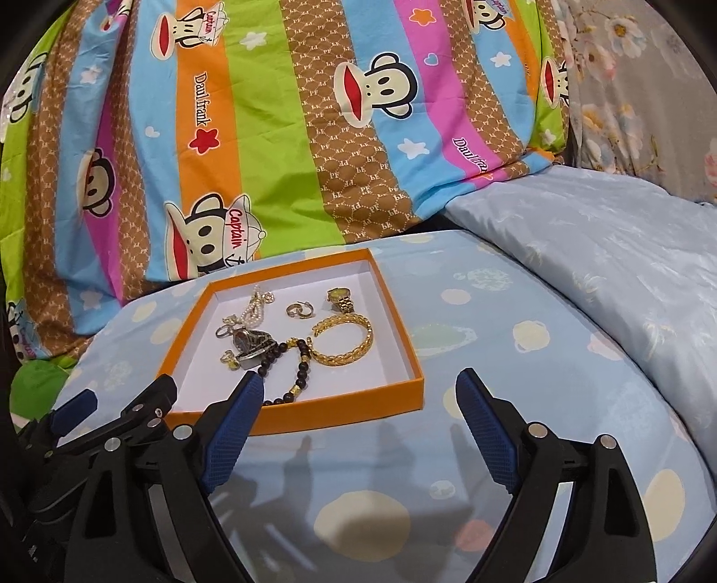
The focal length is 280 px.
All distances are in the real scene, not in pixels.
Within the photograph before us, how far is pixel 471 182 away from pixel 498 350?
0.391 meters

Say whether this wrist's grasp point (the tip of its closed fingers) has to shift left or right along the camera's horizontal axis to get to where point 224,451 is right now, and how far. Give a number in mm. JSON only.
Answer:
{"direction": "left", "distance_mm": 42}

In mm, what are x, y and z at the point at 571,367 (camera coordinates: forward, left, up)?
(166, -164, -51)

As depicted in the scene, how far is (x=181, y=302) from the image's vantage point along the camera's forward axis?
0.346 m

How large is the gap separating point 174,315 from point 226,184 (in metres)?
0.283

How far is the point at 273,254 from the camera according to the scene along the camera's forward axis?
465 millimetres

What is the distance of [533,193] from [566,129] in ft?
1.782

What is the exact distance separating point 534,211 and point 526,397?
12.65 inches

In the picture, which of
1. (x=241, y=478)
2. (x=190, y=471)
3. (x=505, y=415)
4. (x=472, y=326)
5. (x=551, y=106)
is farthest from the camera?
(x=551, y=106)

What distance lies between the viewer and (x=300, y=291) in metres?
0.321

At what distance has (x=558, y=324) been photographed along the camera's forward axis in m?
0.206

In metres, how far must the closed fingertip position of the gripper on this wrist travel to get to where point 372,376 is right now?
0.075

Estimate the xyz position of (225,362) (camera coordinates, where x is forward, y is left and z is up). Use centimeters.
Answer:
(23.4, 12.6, -5.6)

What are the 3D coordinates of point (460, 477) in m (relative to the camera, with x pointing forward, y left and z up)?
(0.125, -0.056, -0.097)

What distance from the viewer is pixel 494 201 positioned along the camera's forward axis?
15.61 inches

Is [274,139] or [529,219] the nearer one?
[529,219]

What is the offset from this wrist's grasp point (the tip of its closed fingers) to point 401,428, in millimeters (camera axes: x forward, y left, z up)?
(31, -25, -43)

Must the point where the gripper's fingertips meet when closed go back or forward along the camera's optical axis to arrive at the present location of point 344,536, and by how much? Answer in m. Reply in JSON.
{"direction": "back", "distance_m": 0.024}

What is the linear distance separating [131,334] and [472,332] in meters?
0.432

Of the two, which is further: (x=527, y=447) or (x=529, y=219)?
(x=529, y=219)

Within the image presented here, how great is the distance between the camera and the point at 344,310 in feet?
0.877

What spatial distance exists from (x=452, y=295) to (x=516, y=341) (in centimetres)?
8.7

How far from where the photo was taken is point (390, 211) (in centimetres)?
44.8

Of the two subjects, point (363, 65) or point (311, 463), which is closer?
point (311, 463)

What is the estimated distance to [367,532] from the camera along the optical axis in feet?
0.349

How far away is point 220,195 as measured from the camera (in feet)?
1.520

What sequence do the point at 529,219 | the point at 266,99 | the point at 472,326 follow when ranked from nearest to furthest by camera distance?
the point at 472,326, the point at 529,219, the point at 266,99
